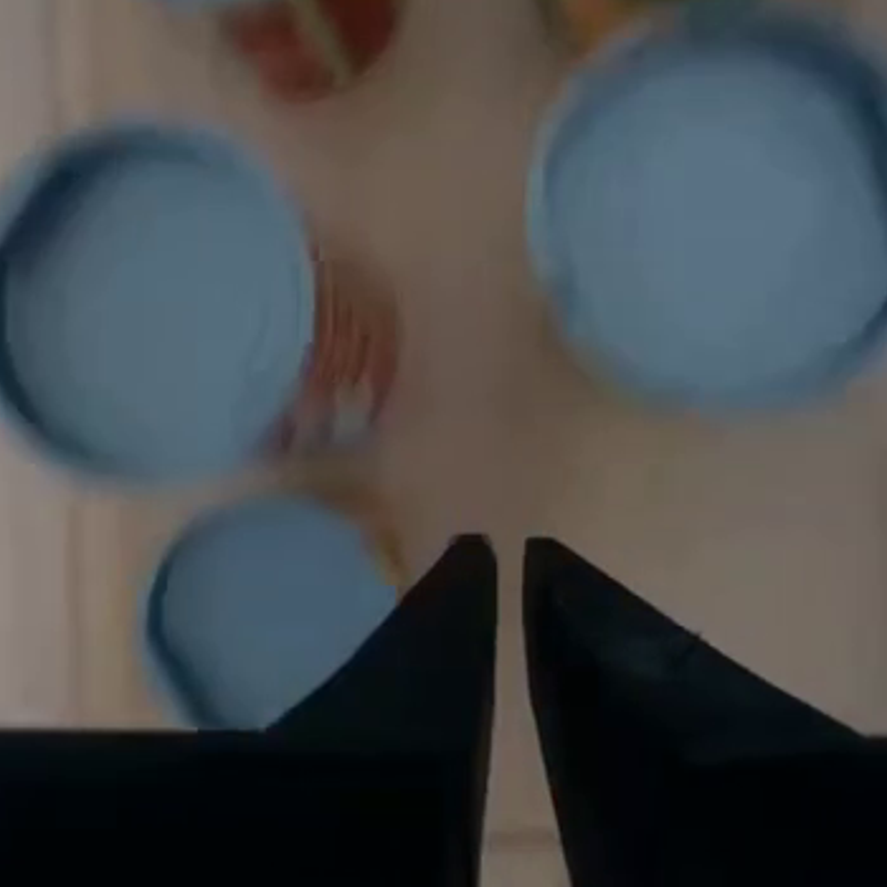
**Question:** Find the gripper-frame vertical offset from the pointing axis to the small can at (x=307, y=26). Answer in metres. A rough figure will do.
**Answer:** 0.08 metres up

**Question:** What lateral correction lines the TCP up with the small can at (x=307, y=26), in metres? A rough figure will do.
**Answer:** 0.04 metres left

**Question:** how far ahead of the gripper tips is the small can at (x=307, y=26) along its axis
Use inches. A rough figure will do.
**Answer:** 4 inches

